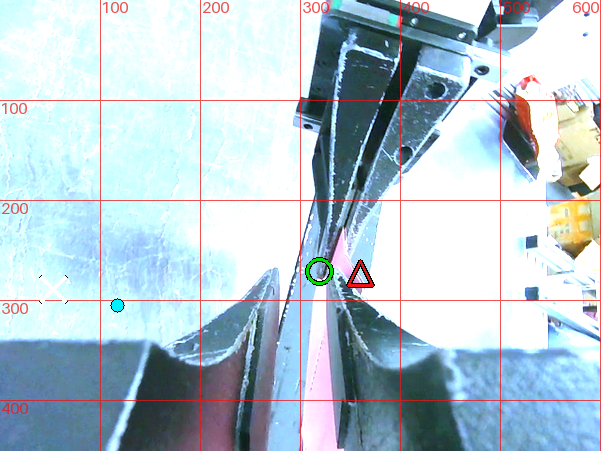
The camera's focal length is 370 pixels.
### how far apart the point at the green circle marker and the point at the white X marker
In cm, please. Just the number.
26.1

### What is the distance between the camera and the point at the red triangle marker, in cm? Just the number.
51.0

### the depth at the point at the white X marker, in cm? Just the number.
32.1

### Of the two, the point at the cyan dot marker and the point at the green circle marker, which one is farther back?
point at the cyan dot marker

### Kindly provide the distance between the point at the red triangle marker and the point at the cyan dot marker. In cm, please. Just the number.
30.1

